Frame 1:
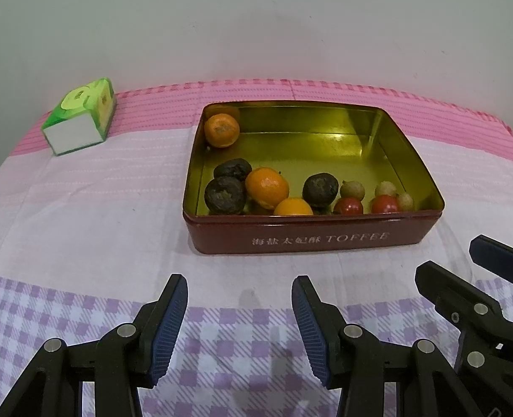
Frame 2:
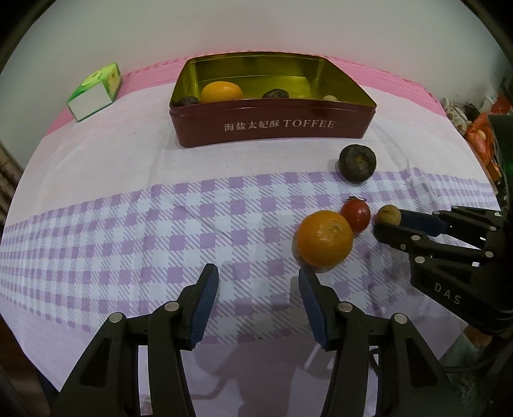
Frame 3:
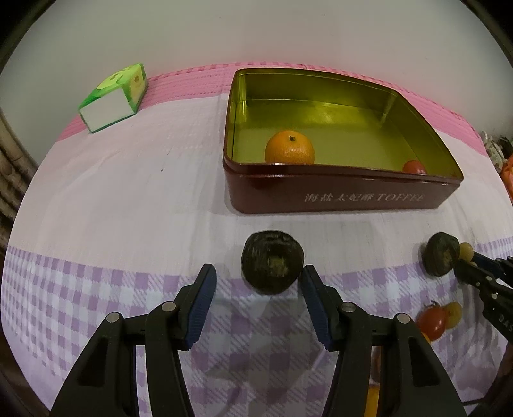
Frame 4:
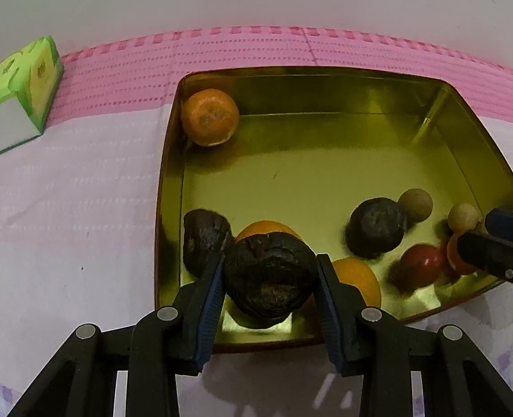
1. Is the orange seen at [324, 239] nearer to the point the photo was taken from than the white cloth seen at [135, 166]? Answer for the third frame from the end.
yes
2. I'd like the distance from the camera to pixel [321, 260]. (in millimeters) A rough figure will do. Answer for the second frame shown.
Pixel [321, 260] sits about 127 mm away.
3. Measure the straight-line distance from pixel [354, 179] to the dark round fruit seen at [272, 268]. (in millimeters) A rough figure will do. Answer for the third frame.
Somewhere around 77 mm.
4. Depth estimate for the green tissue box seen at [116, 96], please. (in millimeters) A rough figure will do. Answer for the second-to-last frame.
Its depth is about 200 mm.
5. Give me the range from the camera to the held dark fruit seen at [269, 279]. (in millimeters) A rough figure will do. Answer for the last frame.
Roughly 106 mm.
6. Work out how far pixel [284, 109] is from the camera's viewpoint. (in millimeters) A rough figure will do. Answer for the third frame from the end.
I'd say 173 mm.
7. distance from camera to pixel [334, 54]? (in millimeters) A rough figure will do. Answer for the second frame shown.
That's 371 mm.
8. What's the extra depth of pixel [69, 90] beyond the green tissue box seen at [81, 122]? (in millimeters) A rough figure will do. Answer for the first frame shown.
Pixel [69, 90] is farther by 115 mm.
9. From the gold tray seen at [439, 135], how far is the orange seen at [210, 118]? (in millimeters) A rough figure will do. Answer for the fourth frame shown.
Looks like 214 mm.
